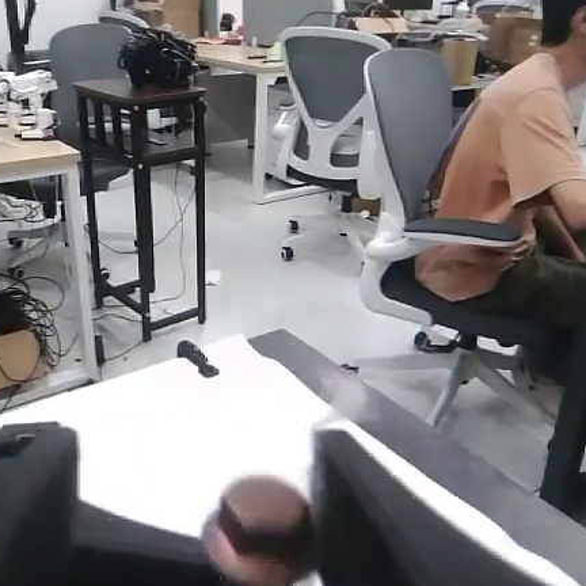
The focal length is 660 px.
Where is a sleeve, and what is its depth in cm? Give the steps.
Pixel: (537, 139)
Edges: (523, 99), (550, 188)
Apparent size = sqrt((550 - 523)^2 + (188 - 99)^2) = 93 px
True size: about 20.4 cm
Depth = focal length * true size / apparent size = 660 * 20.4 / 93 = 144.8 cm
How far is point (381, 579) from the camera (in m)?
0.085
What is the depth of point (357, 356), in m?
2.231
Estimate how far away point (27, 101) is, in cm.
188.7
